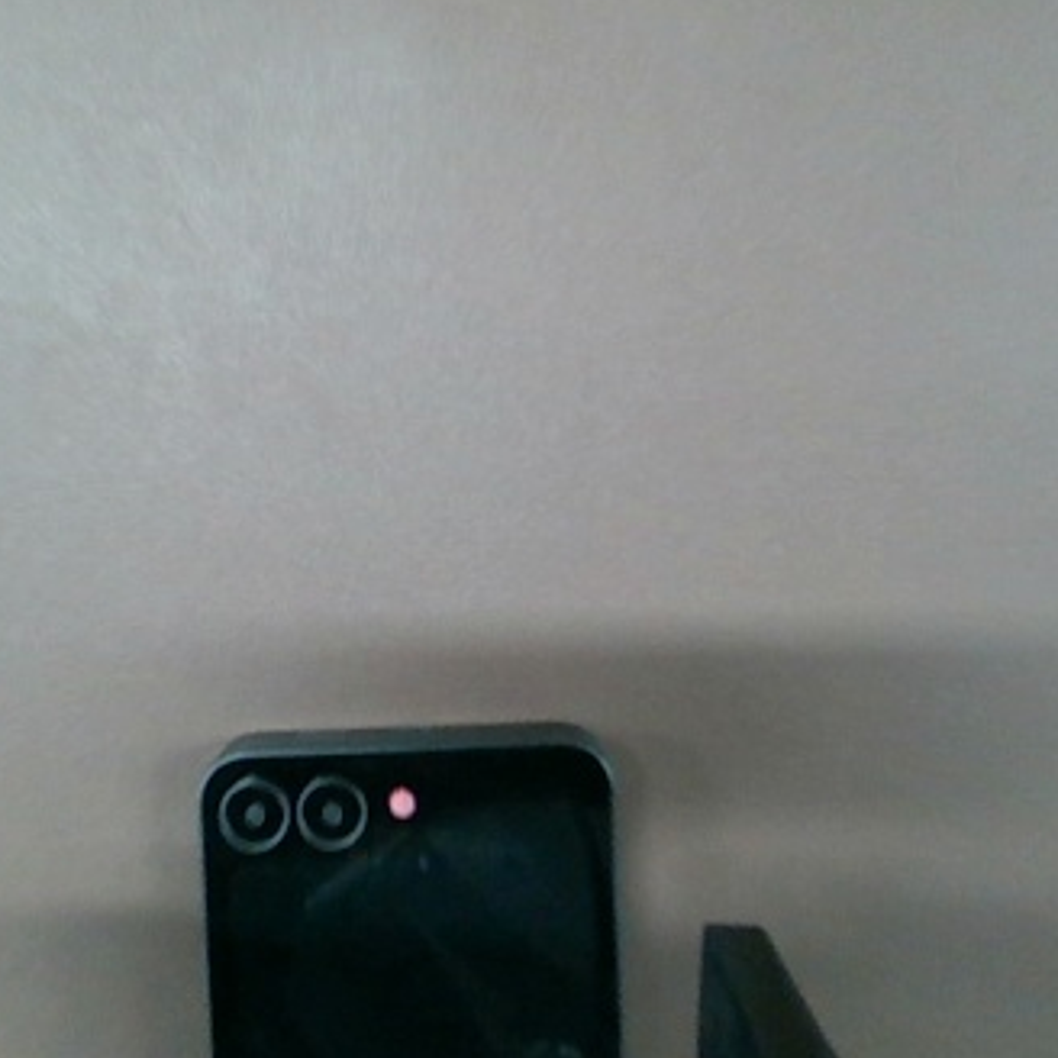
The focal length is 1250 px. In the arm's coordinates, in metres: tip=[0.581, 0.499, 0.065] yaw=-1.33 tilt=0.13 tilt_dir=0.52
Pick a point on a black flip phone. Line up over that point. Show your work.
Black flip phone: pixel (411, 969)
Spot straight below the gripper: (372, 853)
Gap right in the picture ≈ 0.006 m
Gap up in the picture ≈ -0.020 m
Picture right, in the arm's axes = (cos(yaw), sin(yaw)) = (cos(-1.33), sin(-1.33)) = (0.238, -0.971)
Picture up, in the arm's axes = (-sin(yaw), cos(yaw)) = (0.971, 0.238)
Move = gap right * picture right + gap up * picture up = 0.006 * (0.238, -0.971) + (-0.020) * (0.971, 0.238) = (-0.018, -0.011) m
Target = tip + move = (0.581, 0.499) + (-0.018, -0.011) = (0.563, 0.488) m
Distance to move = sqrt((-0.018)^2 + (-0.011)^2) = 0.021 m
Lined up already (within 0.02 m)? 0.021 >= 0.02, so no
